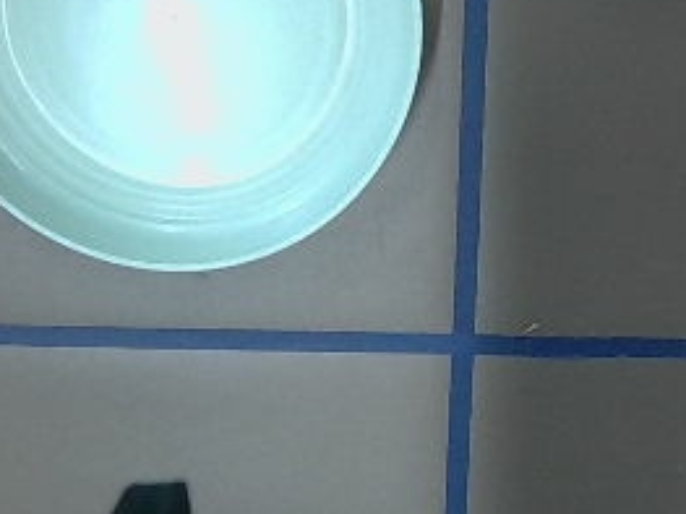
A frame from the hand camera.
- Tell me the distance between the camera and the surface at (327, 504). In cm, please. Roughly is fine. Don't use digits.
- fifty-seven centimetres
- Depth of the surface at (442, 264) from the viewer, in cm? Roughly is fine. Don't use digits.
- fifty-two centimetres
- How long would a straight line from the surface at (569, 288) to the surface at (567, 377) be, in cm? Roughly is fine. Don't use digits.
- four centimetres
